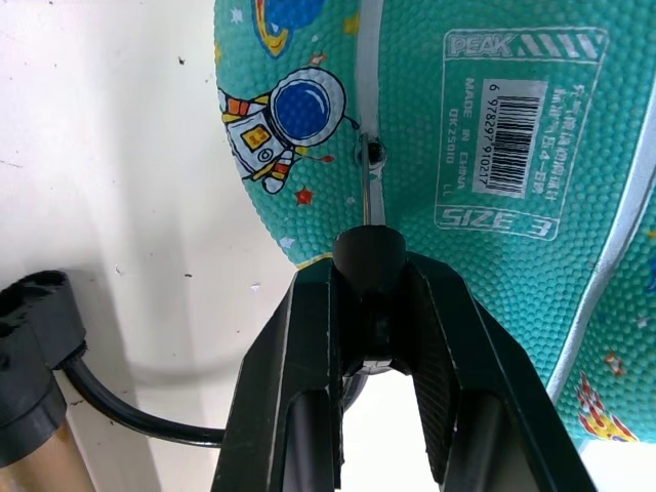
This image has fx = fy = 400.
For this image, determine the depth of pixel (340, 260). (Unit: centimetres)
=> 8.8
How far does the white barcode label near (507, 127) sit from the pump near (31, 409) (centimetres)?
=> 16.0
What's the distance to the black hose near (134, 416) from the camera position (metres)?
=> 0.163
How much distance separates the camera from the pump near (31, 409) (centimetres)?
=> 12.6
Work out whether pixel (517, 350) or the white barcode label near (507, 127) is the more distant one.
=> white barcode label near (507, 127)
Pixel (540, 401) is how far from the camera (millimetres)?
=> 60
